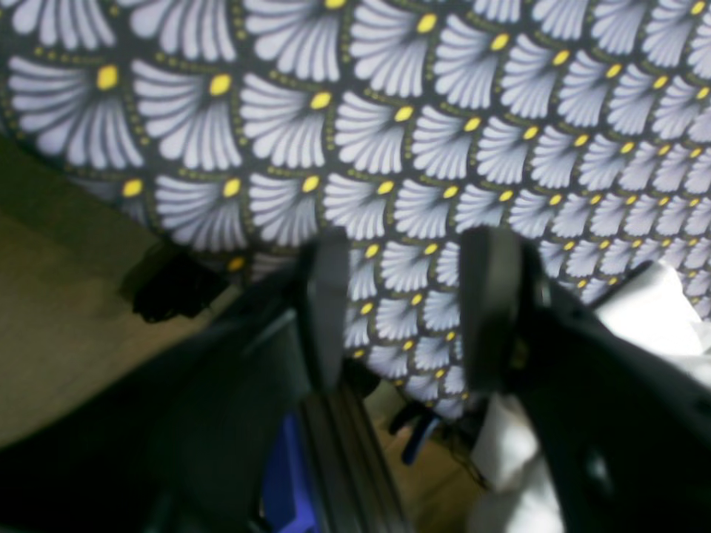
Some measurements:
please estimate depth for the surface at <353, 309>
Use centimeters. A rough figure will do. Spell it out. Eighteen centimetres.
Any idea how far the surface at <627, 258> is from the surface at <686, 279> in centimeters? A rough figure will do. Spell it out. Eight centimetres.
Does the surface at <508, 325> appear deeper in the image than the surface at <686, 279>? No.
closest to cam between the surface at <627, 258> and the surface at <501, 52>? The surface at <501, 52>.
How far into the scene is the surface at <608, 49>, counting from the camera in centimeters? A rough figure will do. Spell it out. Fourteen centimetres.
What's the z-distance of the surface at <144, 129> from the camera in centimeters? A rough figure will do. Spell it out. Eleven centimetres.
